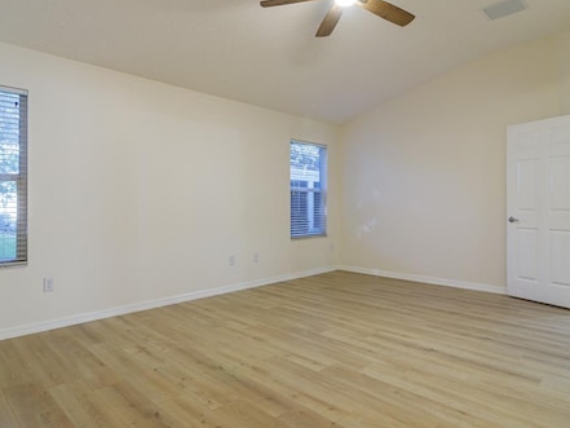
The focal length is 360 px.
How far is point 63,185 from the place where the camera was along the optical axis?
3.36 metres

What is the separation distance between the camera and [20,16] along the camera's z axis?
9.02 feet

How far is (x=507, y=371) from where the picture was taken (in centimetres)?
246

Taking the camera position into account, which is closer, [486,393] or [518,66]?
[486,393]

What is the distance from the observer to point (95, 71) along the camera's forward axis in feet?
11.6

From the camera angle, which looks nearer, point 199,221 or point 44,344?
point 44,344

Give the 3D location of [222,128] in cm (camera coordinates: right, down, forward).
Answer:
(-82, -113, 464)

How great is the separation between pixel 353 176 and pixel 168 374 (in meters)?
4.57

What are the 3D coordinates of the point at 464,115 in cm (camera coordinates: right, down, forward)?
(247, -136, 490)

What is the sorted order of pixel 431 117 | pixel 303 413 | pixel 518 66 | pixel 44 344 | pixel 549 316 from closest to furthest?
pixel 303 413 < pixel 44 344 < pixel 549 316 < pixel 518 66 < pixel 431 117

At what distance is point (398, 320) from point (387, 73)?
10.3 feet

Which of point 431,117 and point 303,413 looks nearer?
point 303,413

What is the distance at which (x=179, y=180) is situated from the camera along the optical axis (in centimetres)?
421

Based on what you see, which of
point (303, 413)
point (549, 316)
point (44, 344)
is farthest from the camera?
point (549, 316)

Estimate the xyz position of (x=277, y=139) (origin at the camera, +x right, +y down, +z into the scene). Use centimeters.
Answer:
(-12, -114, 535)

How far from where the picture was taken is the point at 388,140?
5680 mm

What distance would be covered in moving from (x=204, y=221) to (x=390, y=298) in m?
2.49

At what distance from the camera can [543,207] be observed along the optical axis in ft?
13.5

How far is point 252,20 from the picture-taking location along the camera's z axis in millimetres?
3244

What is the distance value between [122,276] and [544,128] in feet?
16.4

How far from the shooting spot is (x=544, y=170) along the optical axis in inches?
162

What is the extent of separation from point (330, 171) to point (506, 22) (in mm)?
3187

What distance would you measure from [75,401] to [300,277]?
3.87 metres
